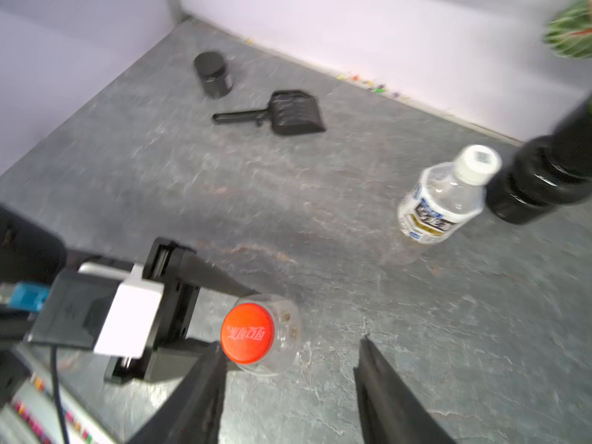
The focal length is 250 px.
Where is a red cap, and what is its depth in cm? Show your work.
Position in the image: (248, 329)
Edge pixels: (221, 333), (273, 333)
Apparent size = 273 - 221 = 52 px
Real size ≈ 3.1 cm
Depth = focal length * real size / apparent size = 250 * 3.1 / 52 = 14.9 cm
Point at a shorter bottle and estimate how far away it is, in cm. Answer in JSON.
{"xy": [446, 199], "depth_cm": 24.4}
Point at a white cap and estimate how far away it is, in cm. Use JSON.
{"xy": [478, 161], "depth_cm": 21.7}
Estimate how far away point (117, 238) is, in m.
0.426
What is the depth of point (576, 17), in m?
0.289
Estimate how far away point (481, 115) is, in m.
0.489
